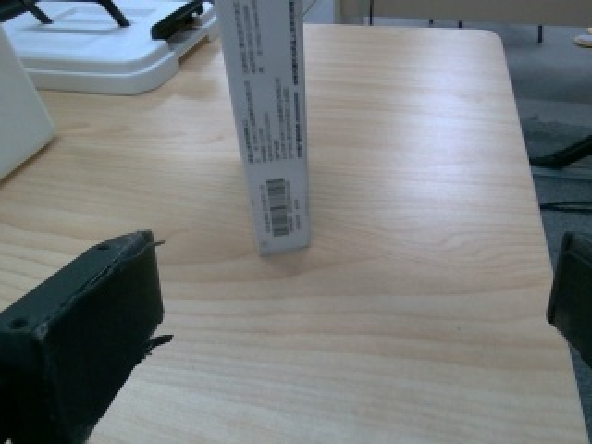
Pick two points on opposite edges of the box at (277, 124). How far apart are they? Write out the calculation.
Actual span ≈ 2.8 cm
Edge pixels: (238, 128), (306, 122)
Span in the image = sqrt((306 - 238)^2 + (128 - 122)^2) = 68 px
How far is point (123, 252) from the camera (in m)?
0.077
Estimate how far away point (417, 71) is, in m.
0.369
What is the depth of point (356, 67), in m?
0.378
